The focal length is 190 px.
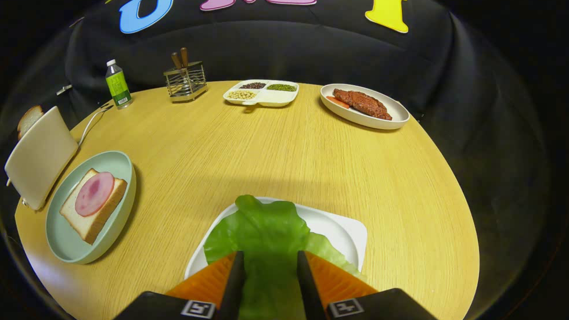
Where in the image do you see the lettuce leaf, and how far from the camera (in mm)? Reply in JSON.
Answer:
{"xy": [268, 242], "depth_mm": 145}

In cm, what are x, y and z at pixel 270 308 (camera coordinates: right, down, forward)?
(-0.8, 12.5, 9.9)

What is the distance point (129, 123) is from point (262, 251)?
496mm

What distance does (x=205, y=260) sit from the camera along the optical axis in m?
0.14

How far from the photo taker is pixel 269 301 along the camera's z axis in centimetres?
10.4

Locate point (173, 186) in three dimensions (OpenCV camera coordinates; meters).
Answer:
(-0.144, 0.037, 0.215)

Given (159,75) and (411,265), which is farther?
(159,75)

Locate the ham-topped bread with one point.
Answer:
[94,202]

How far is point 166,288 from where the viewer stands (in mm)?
113

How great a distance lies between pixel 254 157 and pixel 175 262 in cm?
18.3

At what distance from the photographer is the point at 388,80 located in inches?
20.70

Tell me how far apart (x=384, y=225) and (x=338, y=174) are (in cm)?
9.5

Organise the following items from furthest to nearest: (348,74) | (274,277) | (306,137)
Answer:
(348,74) → (306,137) → (274,277)

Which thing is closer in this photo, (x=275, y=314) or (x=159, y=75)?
(x=275, y=314)

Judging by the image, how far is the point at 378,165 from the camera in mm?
259

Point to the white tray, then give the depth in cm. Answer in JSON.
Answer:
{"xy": [346, 233], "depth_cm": 16.4}

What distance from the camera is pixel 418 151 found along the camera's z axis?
0.959 feet

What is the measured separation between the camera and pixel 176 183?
220 millimetres

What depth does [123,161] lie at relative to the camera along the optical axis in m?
0.21

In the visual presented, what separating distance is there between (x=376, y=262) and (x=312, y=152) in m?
0.19
